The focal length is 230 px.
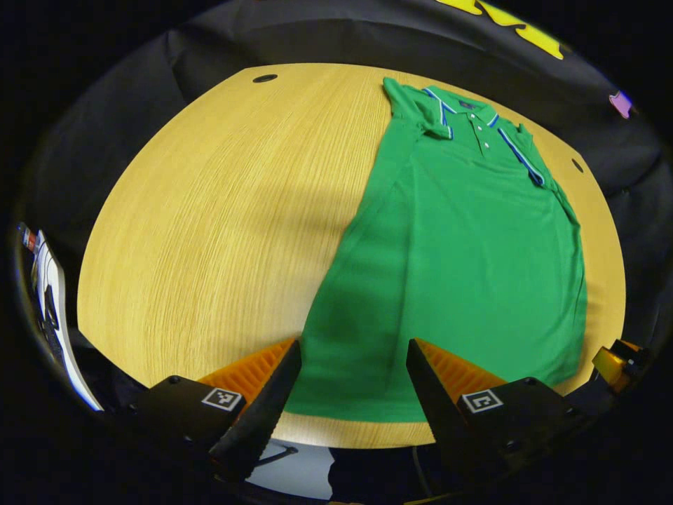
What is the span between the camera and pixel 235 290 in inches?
6.86

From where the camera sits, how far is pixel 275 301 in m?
0.173

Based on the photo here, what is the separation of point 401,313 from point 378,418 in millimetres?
109

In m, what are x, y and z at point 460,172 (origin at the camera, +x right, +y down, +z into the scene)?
(0.145, -0.110, 0.223)

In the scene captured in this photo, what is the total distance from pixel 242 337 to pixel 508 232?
11.58 inches

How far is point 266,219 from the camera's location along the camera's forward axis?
196 mm

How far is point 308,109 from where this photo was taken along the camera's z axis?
0.258 metres

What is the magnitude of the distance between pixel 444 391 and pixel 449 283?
5.03 inches

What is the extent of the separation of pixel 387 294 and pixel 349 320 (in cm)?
3.8

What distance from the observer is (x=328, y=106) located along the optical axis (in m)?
0.261

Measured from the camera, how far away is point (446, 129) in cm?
23.8

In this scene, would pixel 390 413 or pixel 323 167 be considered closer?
pixel 390 413

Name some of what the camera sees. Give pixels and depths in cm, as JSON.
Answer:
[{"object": "green polo shirt", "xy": [475, 259], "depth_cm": 18.9}, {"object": "wooden table", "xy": [214, 231], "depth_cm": 18.9}]

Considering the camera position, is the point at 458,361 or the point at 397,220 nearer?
the point at 458,361

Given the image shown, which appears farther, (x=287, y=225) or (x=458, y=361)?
(x=287, y=225)

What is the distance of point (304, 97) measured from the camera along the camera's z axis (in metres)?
0.272

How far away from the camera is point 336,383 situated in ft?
0.489

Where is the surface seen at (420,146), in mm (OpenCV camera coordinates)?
(100, -149, 233)
